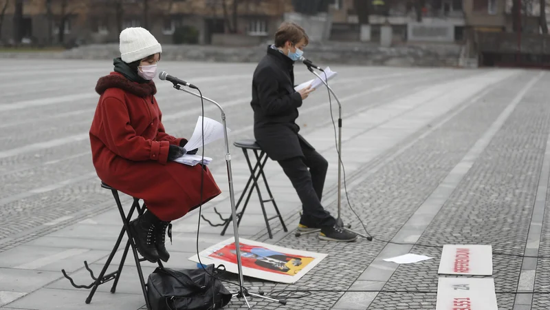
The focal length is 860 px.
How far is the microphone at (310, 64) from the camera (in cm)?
725.0
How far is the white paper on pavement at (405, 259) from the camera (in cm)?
685.2
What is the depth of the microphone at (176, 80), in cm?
514.8
